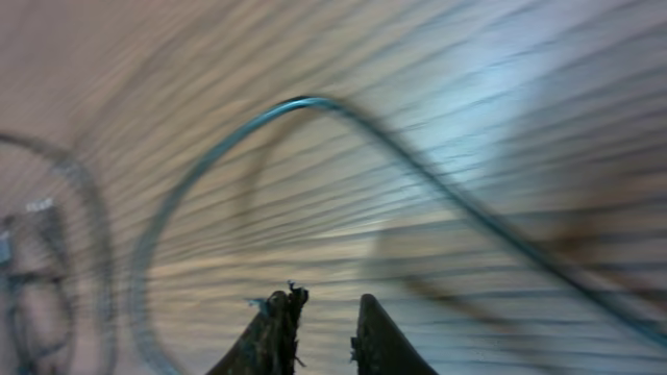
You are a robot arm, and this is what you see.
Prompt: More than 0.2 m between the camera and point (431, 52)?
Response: no

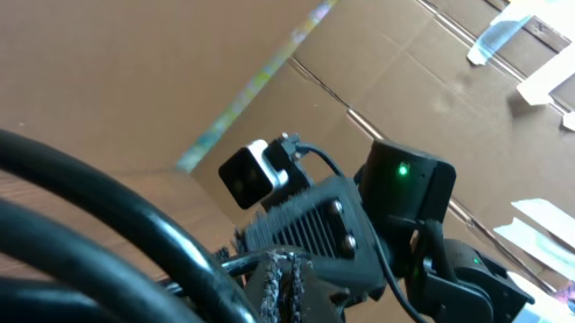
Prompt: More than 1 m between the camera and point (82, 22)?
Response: no

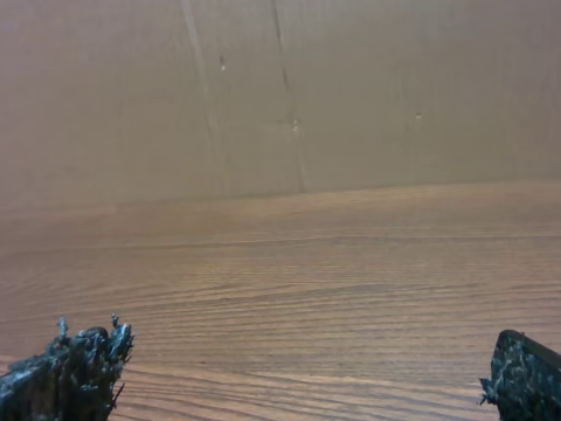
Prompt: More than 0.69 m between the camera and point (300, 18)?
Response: no

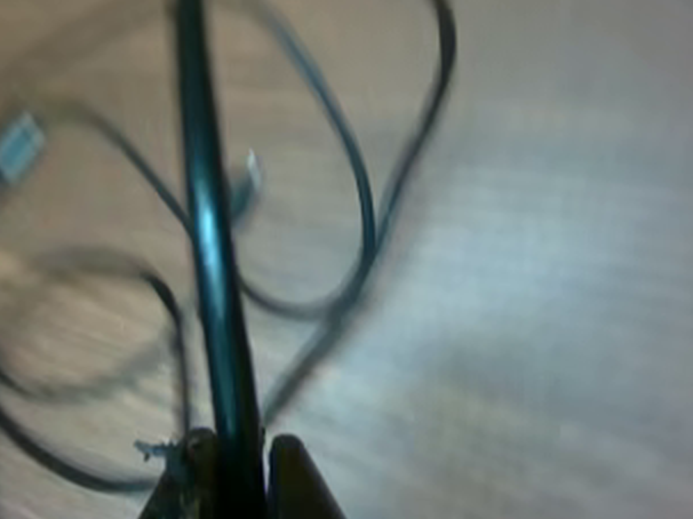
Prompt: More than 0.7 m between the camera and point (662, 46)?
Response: no

